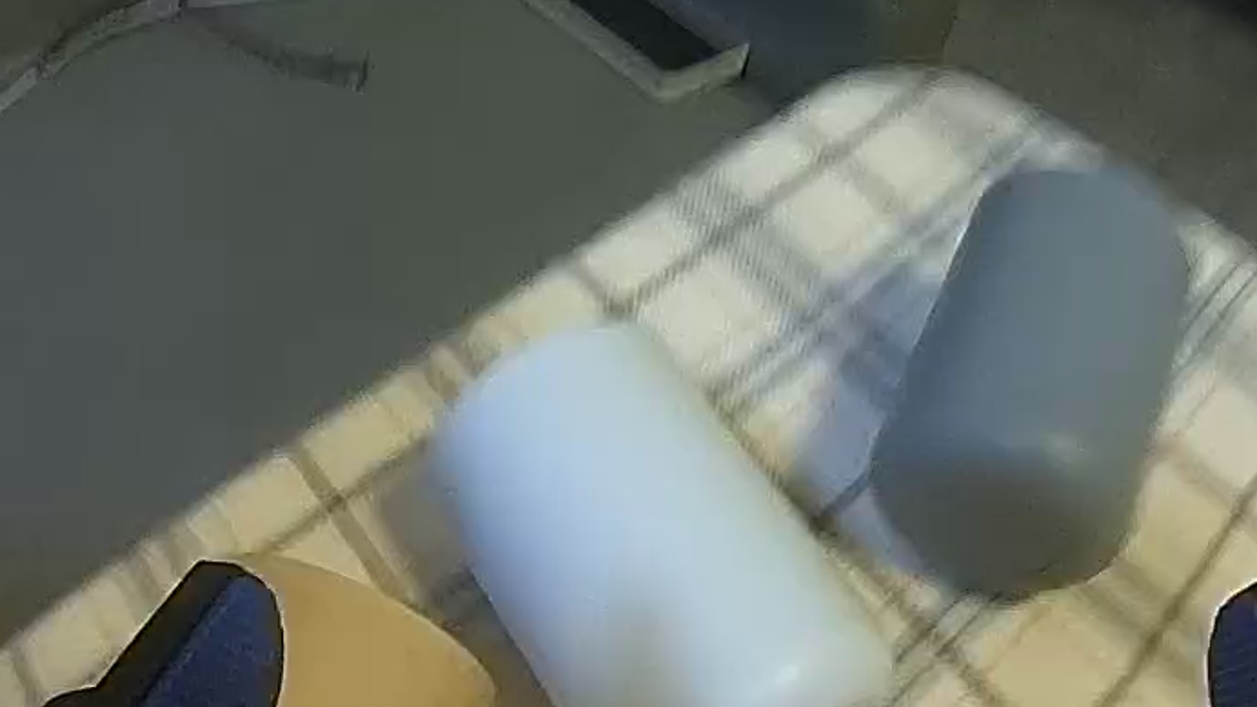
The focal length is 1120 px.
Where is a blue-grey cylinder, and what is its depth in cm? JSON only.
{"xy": [1018, 440], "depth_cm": 25.2}
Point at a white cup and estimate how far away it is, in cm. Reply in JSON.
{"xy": [654, 578], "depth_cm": 21.8}
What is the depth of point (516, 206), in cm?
65.1
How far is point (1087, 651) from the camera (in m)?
0.278
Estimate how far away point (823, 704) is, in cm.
20.8
